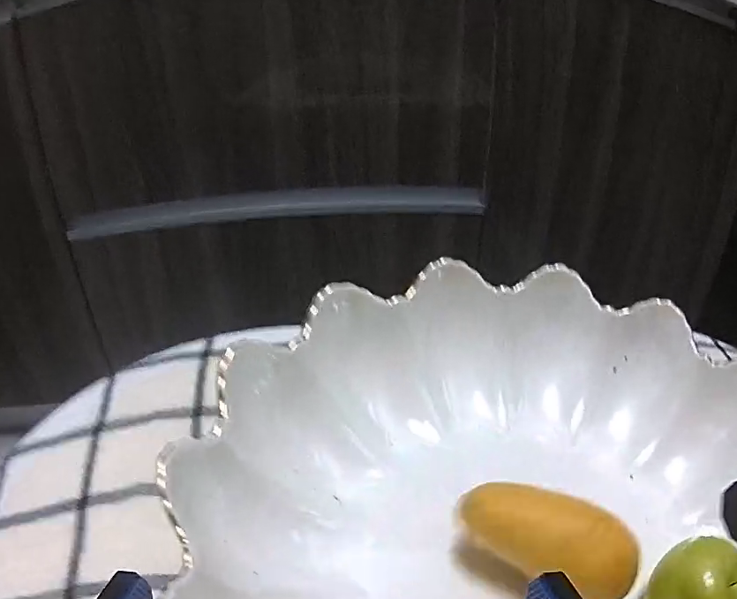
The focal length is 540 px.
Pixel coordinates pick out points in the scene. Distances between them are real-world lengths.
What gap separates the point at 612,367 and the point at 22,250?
78.8cm

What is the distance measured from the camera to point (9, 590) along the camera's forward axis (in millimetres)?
186

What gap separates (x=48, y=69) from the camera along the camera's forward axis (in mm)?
574

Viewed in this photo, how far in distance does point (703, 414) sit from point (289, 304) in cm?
63.4

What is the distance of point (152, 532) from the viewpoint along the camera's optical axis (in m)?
0.223

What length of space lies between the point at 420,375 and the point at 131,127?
56.3 centimetres

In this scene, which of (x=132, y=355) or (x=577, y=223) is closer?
(x=577, y=223)

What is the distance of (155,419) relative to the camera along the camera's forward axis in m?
0.288

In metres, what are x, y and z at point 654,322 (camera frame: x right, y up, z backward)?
(0.155, -0.005, -0.266)

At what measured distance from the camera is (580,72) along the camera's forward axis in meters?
0.635

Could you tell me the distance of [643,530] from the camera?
22.0 centimetres

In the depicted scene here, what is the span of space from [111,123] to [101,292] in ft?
0.879

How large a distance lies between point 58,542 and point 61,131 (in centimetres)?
60.0

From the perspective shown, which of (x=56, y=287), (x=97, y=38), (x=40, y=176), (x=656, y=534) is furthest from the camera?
(x=56, y=287)

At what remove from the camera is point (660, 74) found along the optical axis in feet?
2.064

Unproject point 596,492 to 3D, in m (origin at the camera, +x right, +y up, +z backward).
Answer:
(0.116, -0.091, -0.242)

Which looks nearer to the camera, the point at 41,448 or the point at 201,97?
the point at 41,448

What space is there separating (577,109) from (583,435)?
542mm

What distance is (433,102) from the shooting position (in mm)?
658

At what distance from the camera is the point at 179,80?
2.020 feet

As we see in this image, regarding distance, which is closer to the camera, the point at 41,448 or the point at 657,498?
the point at 657,498

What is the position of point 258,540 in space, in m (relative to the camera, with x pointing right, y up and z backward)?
(-0.043, -0.092, -0.190)

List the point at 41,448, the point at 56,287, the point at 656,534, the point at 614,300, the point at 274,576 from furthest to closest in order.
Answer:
the point at 614,300 > the point at 56,287 > the point at 41,448 > the point at 656,534 > the point at 274,576
